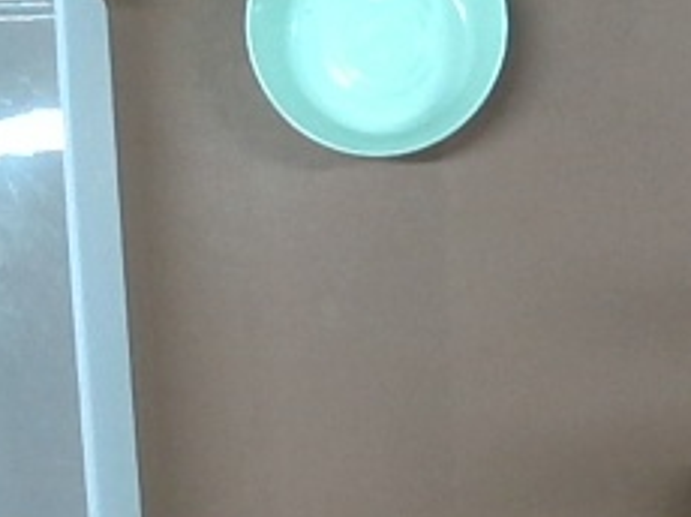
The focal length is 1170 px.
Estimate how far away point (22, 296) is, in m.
0.583
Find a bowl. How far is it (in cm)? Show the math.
Pixel: (377, 7)
Edges: (247, 24), (506, 24)
Apparent span = 506 - 247 = 259 px
Real span ≈ 12.1 cm
Depth = focal length * real span / apparent span = 1170 * 12.1 / 259 = 54.7 cm
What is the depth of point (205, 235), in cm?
58.5
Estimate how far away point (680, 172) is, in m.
0.590
